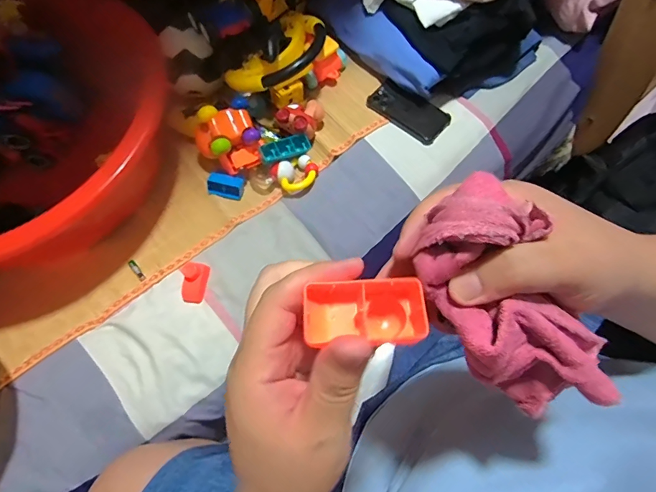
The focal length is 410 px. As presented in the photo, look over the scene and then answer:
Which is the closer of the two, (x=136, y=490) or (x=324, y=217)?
(x=136, y=490)

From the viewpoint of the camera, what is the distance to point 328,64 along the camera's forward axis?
76.2 cm

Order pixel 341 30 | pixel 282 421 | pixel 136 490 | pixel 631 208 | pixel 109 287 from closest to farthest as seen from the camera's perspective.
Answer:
pixel 282 421 → pixel 136 490 → pixel 109 287 → pixel 341 30 → pixel 631 208

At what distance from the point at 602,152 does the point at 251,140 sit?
0.783m

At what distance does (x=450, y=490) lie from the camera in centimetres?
32.2

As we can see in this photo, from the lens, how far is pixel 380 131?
0.740 meters

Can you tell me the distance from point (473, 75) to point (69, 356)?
2.733ft

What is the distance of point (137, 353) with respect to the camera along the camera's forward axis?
619 millimetres

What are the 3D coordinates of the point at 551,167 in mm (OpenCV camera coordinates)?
(531, -187, 981)

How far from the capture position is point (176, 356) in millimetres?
626

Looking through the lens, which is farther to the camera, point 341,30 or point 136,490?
point 341,30

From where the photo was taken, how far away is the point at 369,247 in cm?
69.8

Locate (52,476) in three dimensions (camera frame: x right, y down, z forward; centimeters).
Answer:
(-38.2, 32.0, 57.3)

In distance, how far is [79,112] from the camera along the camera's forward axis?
75.2 centimetres

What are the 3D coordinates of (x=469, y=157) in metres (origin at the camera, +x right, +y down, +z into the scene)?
(0.262, -0.165, 0.769)

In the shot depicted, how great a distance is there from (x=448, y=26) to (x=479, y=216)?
24.53 inches

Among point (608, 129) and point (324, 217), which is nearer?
point (324, 217)

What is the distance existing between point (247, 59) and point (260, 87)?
0.259ft

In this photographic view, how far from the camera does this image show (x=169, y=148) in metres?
0.768

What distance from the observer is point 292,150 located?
720 millimetres

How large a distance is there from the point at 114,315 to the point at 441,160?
59.9cm

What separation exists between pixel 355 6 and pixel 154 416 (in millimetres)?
791

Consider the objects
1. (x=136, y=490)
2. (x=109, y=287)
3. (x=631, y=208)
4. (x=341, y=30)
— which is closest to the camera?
(x=136, y=490)
